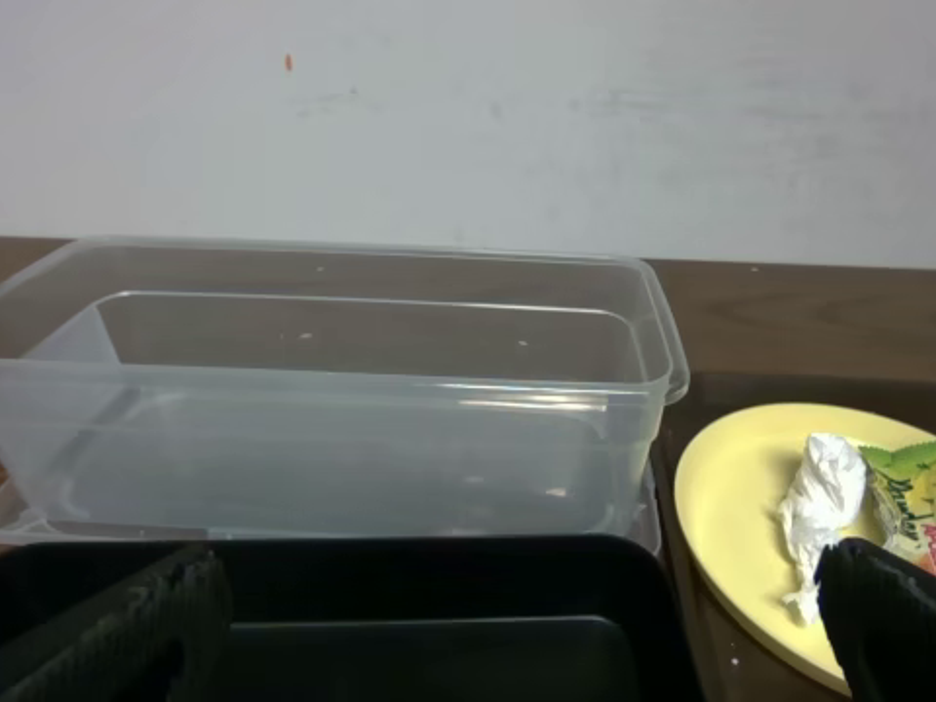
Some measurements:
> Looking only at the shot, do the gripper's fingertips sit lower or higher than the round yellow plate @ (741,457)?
The gripper's fingertips are lower in the shot.
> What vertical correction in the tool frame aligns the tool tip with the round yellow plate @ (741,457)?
The up/down offset of the round yellow plate @ (741,457) from the tool axis, in the tool frame, is 5.2 inches down.
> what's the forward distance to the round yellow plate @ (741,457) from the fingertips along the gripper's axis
Depth-wise, along the approach, the round yellow plate @ (741,457) lies in front of the fingers by 8.5 inches.
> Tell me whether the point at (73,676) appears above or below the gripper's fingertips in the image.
In the image, the point at (73,676) is below the gripper's fingertips.
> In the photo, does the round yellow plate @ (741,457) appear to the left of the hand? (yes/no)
no
